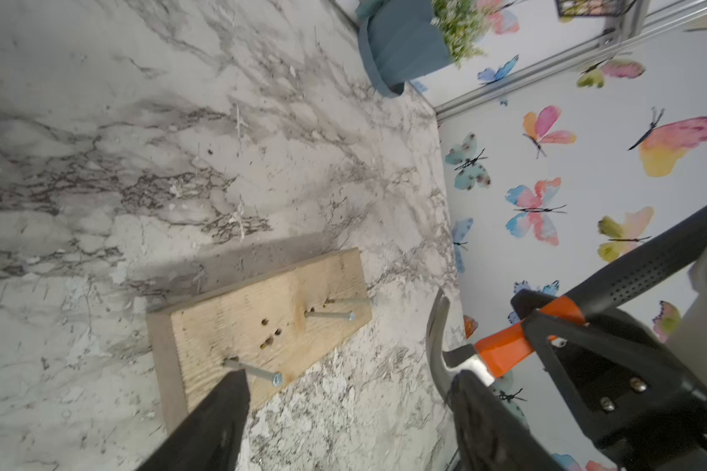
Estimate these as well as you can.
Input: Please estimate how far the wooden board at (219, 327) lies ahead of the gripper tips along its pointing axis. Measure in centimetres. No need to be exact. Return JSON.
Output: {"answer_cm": 8}
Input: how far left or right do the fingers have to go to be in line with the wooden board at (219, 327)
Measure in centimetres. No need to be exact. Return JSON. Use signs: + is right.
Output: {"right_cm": -8}
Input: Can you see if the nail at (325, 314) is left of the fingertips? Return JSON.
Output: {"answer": true}
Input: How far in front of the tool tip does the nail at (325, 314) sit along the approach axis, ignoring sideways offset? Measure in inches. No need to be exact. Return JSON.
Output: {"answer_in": 5}
